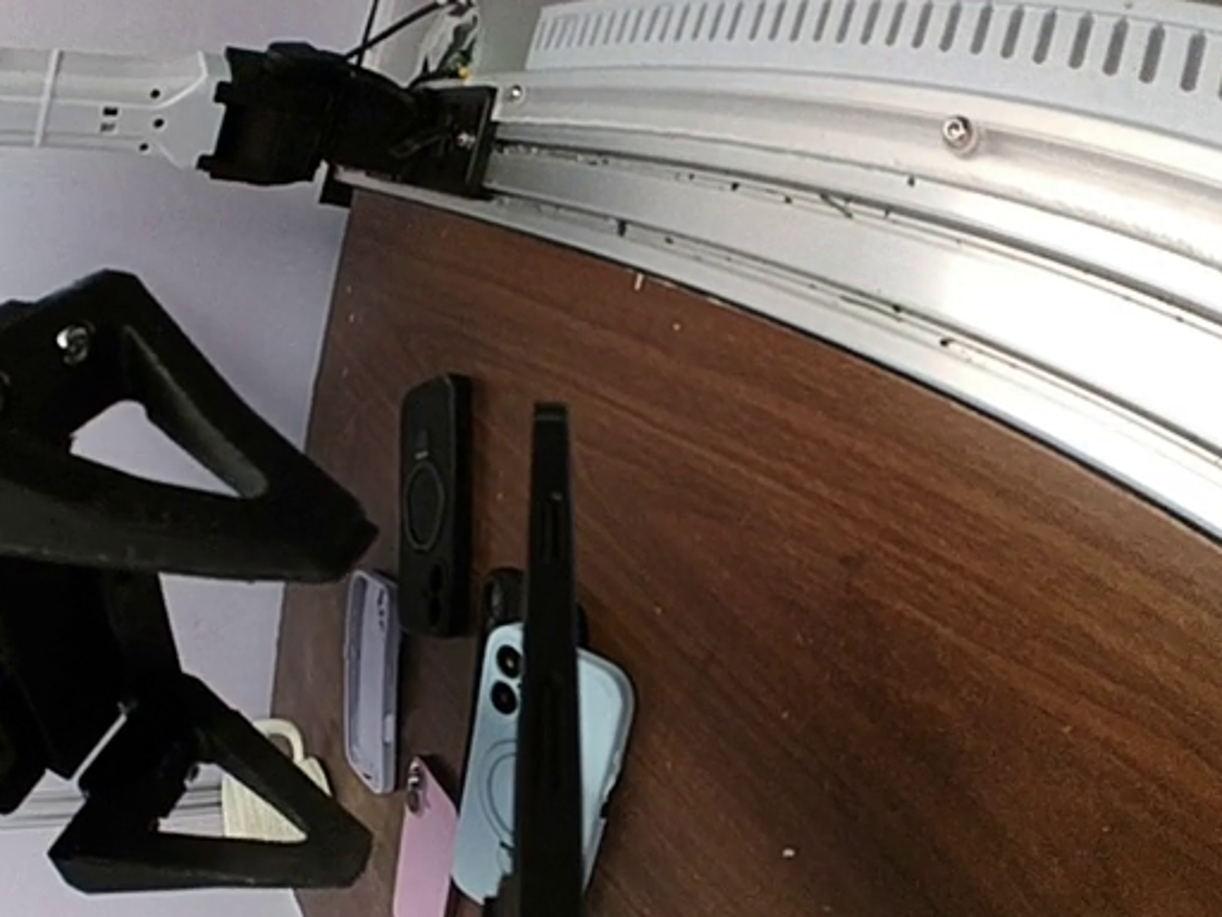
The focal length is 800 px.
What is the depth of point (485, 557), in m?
0.43
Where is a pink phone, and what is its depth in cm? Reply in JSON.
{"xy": [421, 889], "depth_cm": 49.5}
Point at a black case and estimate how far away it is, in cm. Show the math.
Position in the image: (437, 407)
Opposite edges: (435, 378), (435, 634)
Size in the image = 634 − 378 = 256 px
Real size ≈ 14.7 cm
Distance = focal length × real size / size in the image = 800 × 14.7 / 256 = 45.9 cm
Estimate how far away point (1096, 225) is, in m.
0.16
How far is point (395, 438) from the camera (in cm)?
53.7
